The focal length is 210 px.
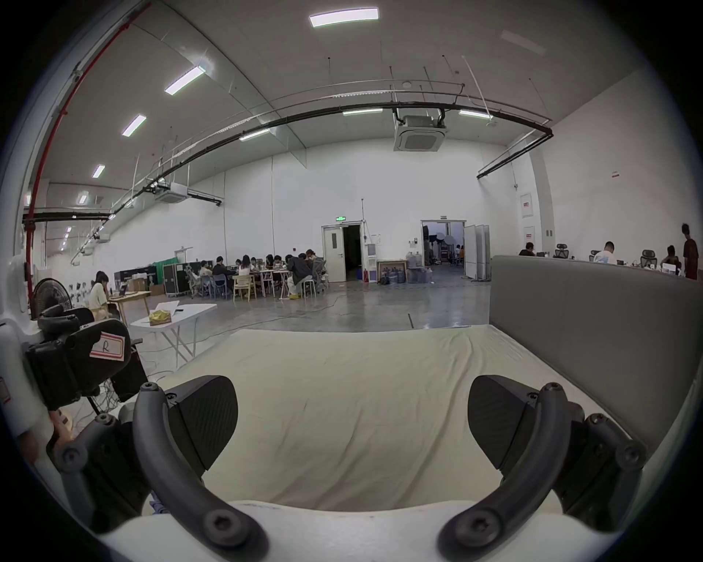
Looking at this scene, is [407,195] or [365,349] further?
[407,195]

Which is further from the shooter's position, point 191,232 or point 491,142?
point 191,232

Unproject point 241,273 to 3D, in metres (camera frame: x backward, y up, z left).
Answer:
(-4.991, 0.219, 2.878)

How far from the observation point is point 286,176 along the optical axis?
712.5 cm

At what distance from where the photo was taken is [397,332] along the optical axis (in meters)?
1.38

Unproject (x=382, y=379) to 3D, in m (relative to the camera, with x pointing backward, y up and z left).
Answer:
(-0.847, -0.430, -0.136)

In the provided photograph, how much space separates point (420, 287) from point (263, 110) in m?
6.51

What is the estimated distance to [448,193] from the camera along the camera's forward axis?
21.603ft

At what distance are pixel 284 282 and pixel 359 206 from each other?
3.74 meters

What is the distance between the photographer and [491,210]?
6.43 meters

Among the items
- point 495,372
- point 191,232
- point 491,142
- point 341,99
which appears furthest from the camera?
point 191,232

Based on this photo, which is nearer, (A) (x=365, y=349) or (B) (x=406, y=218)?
(A) (x=365, y=349)

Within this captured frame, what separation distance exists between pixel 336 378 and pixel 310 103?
6247mm

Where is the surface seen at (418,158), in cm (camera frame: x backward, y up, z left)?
(-649.9, 447.5, -244.3)

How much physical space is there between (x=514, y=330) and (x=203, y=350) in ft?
10.22

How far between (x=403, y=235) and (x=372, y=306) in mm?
3863

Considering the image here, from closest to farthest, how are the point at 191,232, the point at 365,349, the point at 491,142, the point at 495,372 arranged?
the point at 495,372 < the point at 365,349 < the point at 491,142 < the point at 191,232

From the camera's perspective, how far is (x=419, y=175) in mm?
6618

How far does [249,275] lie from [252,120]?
450.8 centimetres

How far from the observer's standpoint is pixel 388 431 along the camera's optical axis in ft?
1.78

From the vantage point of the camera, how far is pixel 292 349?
1.18m

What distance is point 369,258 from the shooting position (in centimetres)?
711.3

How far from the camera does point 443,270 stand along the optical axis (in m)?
7.93
